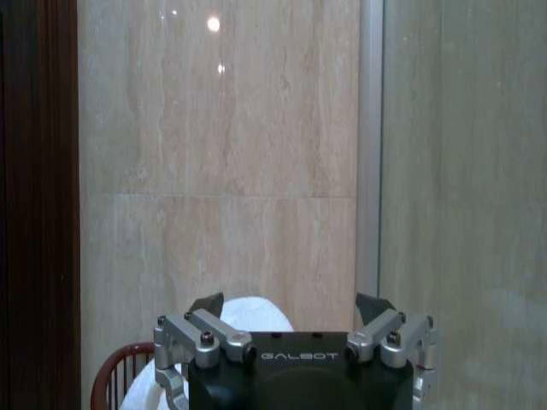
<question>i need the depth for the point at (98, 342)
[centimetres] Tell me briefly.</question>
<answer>The z-distance from the camera to the point at (98, 342) is 52 centimetres.</answer>
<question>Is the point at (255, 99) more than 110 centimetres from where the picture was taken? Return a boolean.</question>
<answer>false</answer>
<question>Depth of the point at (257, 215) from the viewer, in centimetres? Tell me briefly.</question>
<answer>In this image, the depth of the point at (257, 215) is roughly 54 centimetres.</answer>
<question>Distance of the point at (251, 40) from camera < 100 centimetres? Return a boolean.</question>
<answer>true</answer>
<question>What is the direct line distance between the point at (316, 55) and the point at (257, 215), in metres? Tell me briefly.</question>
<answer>From the point at (316, 55) to the point at (257, 215) it is 0.26 metres.</answer>
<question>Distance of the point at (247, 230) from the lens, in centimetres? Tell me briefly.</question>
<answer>The point at (247, 230) appears at a camera distance of 54 centimetres.</answer>
